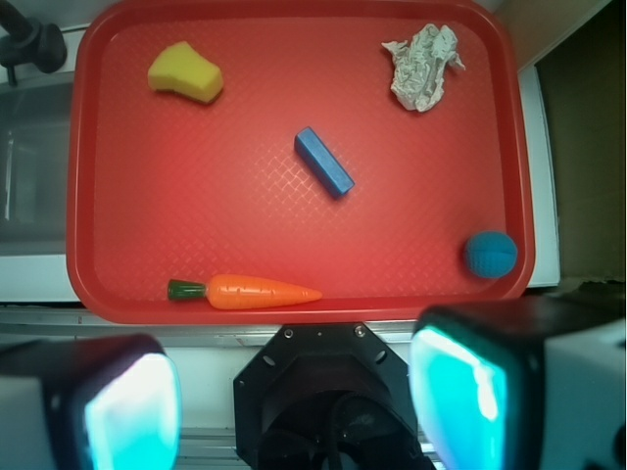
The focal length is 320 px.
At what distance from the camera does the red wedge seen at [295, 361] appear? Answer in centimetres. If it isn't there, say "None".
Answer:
None
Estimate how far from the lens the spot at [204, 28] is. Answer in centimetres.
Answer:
30.9 cm
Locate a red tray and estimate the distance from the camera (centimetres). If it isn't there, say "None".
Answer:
[293, 304], 27.7 cm
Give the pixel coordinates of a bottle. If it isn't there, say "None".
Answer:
None
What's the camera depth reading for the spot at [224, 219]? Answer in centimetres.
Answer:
29.7 cm
